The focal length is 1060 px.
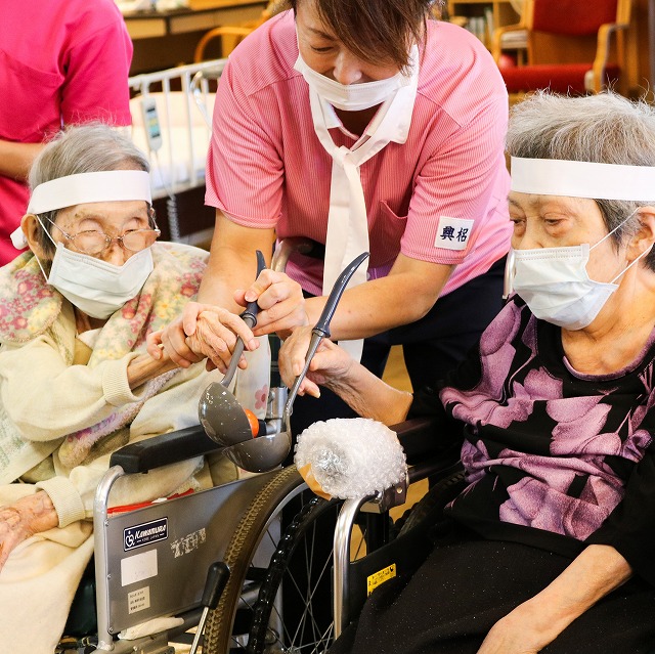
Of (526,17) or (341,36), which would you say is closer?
(341,36)

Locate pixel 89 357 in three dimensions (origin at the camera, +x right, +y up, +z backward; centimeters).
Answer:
(-46, -6, -206)

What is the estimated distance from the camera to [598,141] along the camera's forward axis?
5.37ft

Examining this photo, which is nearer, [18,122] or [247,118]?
[247,118]

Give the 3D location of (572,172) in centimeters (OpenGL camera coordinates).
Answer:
(37, 23, -161)

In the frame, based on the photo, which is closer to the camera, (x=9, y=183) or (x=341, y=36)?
(x=341, y=36)

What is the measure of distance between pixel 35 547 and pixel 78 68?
3.62 feet

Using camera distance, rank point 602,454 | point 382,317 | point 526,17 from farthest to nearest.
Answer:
point 526,17, point 382,317, point 602,454

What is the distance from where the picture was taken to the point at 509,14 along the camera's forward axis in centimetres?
766

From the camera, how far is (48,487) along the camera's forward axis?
1.88 metres

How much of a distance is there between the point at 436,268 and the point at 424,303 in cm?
7

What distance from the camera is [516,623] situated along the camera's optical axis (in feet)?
4.68

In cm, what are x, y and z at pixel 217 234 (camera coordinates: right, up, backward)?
(-21, 18, -204)

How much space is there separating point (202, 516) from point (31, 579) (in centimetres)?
31

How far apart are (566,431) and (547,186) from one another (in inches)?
14.7

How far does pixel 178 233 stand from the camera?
4.81 m

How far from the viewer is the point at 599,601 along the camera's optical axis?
57.9 inches

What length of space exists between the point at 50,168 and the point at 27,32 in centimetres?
49

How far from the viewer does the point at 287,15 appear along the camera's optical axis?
6.46 ft

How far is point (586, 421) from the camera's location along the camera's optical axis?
1598mm

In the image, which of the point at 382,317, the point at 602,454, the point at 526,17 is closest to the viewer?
the point at 602,454

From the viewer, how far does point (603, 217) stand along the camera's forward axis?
162cm

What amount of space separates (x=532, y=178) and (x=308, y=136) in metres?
0.49
